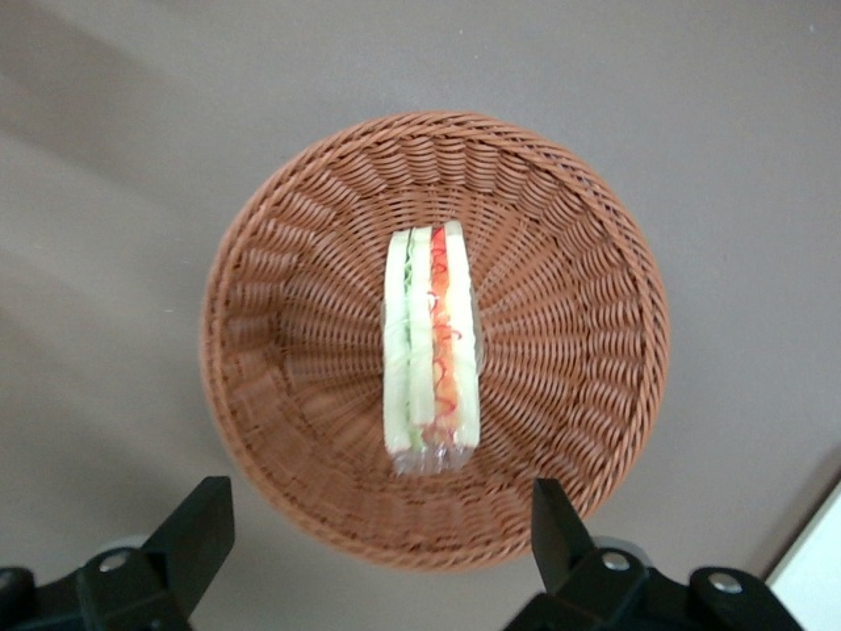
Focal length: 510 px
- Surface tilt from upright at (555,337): 81 degrees
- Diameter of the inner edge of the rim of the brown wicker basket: 272 mm
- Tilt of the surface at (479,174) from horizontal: 64 degrees
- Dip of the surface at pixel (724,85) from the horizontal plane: 0 degrees
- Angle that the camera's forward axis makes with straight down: 7 degrees
